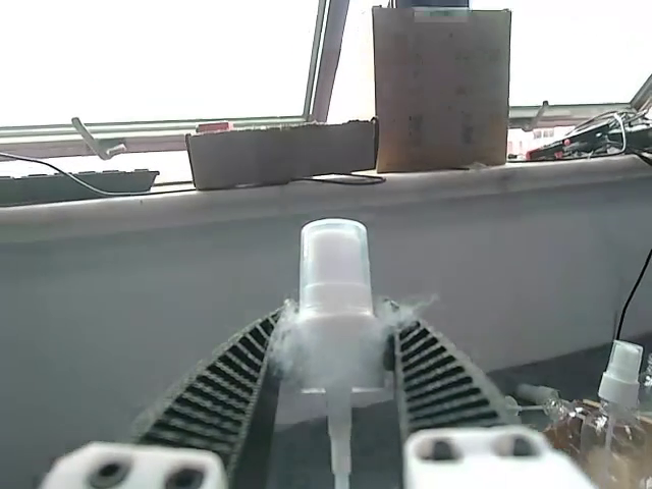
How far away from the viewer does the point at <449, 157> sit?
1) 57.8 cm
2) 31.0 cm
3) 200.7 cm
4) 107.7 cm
1) 57.8 cm
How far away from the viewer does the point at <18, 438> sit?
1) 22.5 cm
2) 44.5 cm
2) 44.5 cm
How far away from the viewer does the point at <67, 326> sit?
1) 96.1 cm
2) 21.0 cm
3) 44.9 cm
3) 44.9 cm
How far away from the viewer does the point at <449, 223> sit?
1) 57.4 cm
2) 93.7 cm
1) 57.4 cm
